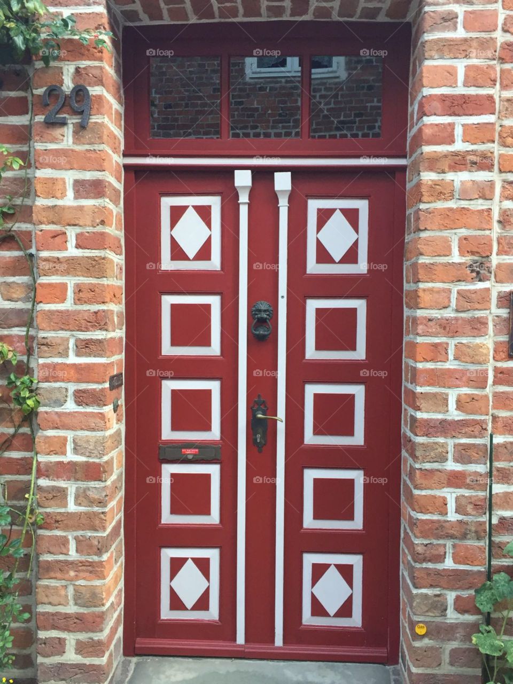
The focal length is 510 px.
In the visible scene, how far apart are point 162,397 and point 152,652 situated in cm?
128

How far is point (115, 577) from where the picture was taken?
2.39 metres

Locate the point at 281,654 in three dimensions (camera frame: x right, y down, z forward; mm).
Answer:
(125, 1540, 2512)

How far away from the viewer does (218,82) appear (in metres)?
2.46

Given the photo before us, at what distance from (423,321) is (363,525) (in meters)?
1.08

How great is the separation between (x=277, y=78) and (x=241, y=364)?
4.56ft

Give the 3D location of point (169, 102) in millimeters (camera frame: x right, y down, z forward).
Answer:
(-425, -1164, 2480)

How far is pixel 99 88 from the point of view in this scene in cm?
215

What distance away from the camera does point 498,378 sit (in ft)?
7.04

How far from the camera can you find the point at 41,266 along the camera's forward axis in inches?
86.0

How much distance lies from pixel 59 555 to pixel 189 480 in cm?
66

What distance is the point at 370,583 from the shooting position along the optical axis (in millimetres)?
2516

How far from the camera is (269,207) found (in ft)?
8.18

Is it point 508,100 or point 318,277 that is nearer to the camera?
point 508,100

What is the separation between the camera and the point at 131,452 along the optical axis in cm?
252

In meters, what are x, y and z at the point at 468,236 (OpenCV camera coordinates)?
(0.87, -0.43, 2.09)

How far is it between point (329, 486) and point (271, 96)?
192cm

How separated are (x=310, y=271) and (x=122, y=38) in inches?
56.0

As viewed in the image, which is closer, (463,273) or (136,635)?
(463,273)

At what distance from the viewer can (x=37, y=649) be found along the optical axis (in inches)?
88.6

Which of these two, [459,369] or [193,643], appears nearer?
[459,369]
